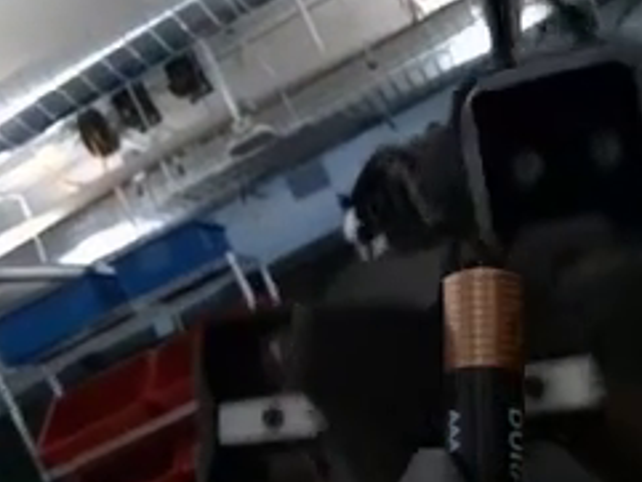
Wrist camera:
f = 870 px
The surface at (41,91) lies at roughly 395 cm from the camera.
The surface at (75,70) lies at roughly 392 cm from the camera.
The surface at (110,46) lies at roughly 388 cm from the camera.
